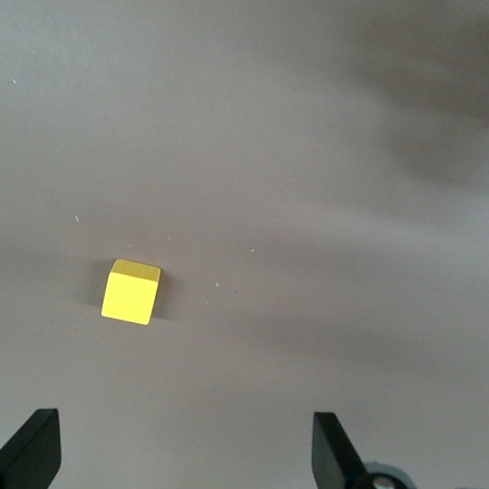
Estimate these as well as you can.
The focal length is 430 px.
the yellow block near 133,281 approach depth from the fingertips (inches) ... 10.7
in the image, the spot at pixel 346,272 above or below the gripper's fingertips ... above
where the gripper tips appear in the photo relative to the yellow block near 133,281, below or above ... below
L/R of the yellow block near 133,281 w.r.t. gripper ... left
